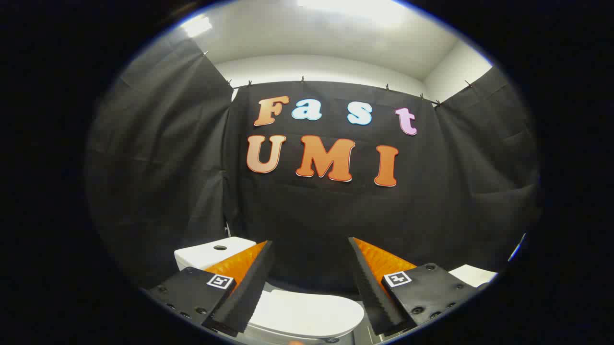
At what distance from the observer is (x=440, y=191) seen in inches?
36.25

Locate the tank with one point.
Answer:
[211,252]

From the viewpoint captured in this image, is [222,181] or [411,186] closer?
[411,186]

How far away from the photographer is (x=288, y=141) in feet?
3.736

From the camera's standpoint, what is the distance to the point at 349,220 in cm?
102.5

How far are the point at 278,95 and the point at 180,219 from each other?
4.834ft

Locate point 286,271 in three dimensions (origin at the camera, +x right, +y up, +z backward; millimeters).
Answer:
(-216, -894, -1094)

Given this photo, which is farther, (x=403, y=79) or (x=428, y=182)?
(x=403, y=79)

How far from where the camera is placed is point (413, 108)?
3.393 ft

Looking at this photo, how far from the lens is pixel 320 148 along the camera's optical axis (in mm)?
1087

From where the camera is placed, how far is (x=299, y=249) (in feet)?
3.537

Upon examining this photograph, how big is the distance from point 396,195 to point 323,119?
836 millimetres

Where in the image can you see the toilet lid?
(307, 314)

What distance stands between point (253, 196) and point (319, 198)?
1.692 feet

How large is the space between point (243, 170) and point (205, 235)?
0.750m

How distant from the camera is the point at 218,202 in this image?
1.155 meters

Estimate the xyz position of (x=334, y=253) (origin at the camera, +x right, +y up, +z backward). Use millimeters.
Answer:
(164, -627, -1028)

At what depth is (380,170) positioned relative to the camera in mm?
1017
